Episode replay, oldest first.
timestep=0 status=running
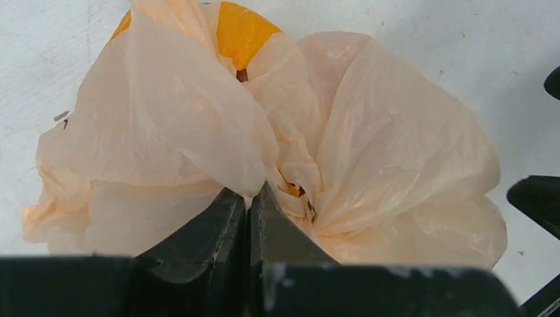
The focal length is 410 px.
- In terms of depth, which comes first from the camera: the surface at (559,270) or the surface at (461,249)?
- the surface at (461,249)
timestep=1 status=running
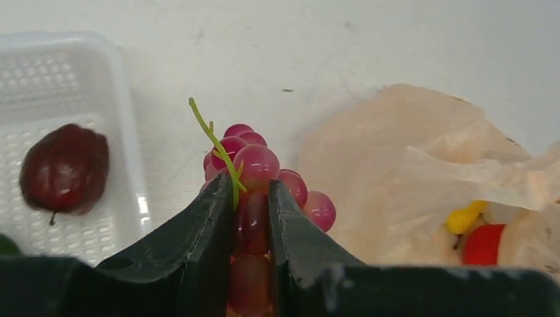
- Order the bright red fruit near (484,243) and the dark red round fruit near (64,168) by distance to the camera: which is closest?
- the dark red round fruit
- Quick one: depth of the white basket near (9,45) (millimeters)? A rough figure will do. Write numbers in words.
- three hundred thirty-two millimetres
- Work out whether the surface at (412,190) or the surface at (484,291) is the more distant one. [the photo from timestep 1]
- the surface at (412,190)
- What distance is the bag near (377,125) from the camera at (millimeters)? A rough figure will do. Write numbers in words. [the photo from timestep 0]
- one hundred seventy millimetres
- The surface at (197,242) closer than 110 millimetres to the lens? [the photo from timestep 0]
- yes
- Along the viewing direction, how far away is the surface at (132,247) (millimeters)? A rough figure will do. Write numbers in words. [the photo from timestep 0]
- one hundred sixty-two millimetres
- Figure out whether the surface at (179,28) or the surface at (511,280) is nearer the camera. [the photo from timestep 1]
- the surface at (511,280)
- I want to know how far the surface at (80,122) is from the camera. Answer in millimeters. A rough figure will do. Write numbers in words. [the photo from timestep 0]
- one hundred sixty-two millimetres
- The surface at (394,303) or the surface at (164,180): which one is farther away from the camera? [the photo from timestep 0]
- the surface at (164,180)
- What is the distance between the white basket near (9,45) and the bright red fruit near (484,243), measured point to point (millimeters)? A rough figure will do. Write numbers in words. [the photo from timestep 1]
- four hundred eighty-nine millimetres
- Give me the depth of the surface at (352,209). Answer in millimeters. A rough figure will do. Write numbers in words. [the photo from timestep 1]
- three hundred thirty-five millimetres
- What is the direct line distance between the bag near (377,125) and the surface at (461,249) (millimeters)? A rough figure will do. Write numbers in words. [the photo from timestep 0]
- sixty-three millimetres
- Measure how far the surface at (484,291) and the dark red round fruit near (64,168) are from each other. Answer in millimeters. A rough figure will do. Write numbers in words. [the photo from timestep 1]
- three hundred sixty-eight millimetres
